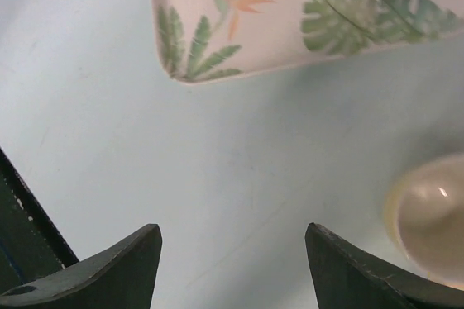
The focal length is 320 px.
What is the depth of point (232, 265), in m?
0.338
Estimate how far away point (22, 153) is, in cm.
40.9
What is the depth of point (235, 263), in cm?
33.7
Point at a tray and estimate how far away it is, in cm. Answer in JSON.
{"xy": [213, 37], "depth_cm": 33.2}
